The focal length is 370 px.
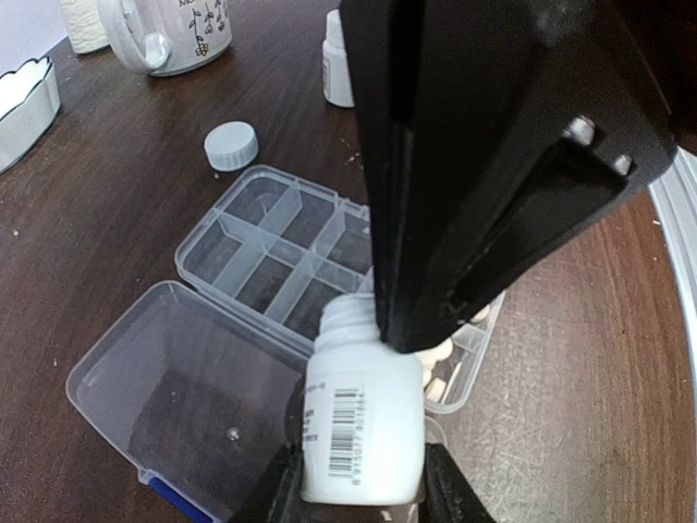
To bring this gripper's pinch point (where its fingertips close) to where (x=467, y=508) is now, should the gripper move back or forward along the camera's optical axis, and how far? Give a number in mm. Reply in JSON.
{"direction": "back", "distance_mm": 32}

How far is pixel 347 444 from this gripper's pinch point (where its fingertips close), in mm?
23

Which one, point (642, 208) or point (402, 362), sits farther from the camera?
point (642, 208)

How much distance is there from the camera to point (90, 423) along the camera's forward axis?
0.12 meters

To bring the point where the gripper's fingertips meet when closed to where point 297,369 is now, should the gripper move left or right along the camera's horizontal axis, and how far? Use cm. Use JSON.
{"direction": "left", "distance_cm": 2.5}

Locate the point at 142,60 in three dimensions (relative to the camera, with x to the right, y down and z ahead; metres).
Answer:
(-0.149, -0.146, 0.193)

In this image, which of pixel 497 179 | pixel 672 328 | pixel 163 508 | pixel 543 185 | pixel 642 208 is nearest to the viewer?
pixel 497 179

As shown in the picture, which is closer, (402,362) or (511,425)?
(402,362)

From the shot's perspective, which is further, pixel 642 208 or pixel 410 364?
pixel 642 208

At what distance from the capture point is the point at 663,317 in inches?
5.87

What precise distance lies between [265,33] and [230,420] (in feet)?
1.06

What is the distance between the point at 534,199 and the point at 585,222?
0.041 feet

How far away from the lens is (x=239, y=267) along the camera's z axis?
0.509ft

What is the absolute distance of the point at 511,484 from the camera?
11.5 centimetres

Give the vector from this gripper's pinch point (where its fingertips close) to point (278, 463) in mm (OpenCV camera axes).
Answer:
(-20, -7, -14)

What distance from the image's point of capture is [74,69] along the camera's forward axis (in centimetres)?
28.0

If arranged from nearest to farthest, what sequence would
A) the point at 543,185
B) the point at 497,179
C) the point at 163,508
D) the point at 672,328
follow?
the point at 497,179 < the point at 543,185 < the point at 163,508 < the point at 672,328

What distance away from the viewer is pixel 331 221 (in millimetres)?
164

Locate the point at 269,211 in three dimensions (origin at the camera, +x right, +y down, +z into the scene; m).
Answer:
(-0.042, -0.029, 0.167)

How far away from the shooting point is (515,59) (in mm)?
31

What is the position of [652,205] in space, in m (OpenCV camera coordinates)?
(0.198, -0.046, 0.190)

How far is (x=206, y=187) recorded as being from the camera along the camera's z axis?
183mm

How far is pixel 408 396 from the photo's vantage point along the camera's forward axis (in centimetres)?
8.5

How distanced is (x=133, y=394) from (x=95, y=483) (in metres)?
0.04

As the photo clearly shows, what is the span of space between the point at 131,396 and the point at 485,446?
14.3 cm

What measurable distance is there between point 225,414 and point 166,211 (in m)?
0.11

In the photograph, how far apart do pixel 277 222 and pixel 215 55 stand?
0.20 meters
